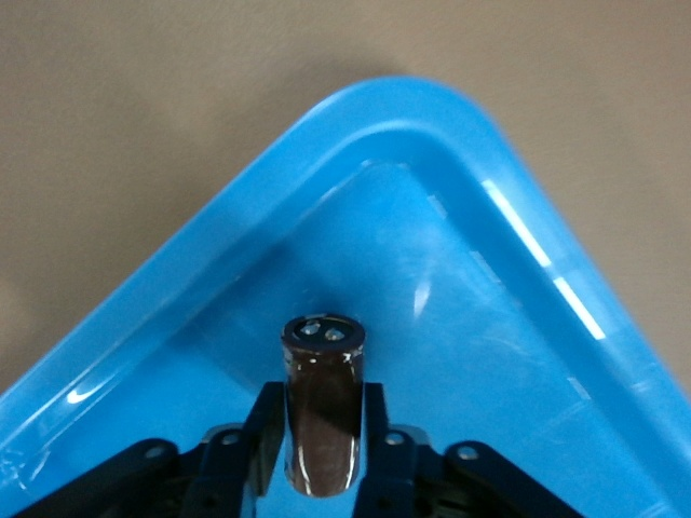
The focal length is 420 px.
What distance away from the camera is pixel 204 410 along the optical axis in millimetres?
171

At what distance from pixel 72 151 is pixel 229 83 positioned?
0.197 ft

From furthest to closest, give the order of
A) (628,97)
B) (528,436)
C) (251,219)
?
1. (528,436)
2. (628,97)
3. (251,219)

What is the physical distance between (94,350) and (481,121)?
134 mm

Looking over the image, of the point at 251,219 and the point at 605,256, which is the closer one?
the point at 251,219

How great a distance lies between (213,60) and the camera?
136mm

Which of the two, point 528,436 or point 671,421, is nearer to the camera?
point 671,421

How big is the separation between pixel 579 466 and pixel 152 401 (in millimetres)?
185

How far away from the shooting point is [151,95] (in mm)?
139

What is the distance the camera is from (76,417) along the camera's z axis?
0.555 feet

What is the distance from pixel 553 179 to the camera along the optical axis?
148 millimetres

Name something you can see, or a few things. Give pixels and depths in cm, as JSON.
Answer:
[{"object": "tray", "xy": [454, 140], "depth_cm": 11.4}, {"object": "capacitor", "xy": [321, 416], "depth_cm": 13.6}]

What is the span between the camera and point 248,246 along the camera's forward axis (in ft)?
0.434

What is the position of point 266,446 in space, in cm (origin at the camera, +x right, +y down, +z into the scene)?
(-2.6, 5.7, 13.0)

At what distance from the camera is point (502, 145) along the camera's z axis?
11.3 cm

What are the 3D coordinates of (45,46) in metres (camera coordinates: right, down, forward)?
(-0.098, -0.070, 0.134)

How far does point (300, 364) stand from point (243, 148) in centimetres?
7.5

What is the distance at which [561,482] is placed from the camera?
18.6 centimetres
